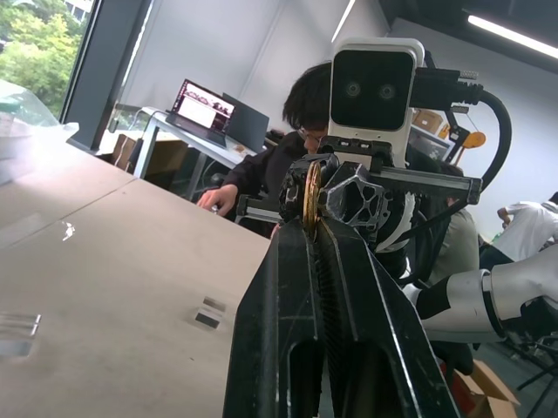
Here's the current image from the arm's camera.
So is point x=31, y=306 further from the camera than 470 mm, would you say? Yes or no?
No
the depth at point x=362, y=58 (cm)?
17.1 cm
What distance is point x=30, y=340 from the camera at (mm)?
271 mm
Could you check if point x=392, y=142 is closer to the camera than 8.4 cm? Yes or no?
No
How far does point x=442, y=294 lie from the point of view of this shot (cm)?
32.3 cm
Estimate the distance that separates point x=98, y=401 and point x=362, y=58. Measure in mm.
295 mm
